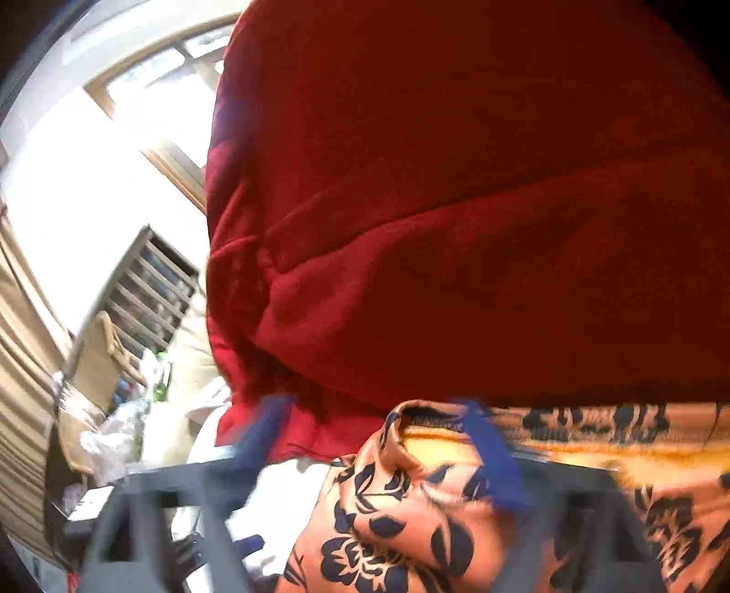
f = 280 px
The photo places the spot at pixel (394,325) at a depth of 0.167 meters.
Compared with the spot at pixel (400,389), the spot at pixel (204,403) is farther from the lens by 0.161 meters.
The camera is separated from the spot at pixel (539,423) by 0.127 meters.
Between the spot at pixel (408,280) and the spot at pixel (556,206), the greater distance from the camera belongs to the spot at pixel (408,280).
From the spot at pixel (204,403) to the spot at pixel (274,361) it is 0.172 meters.
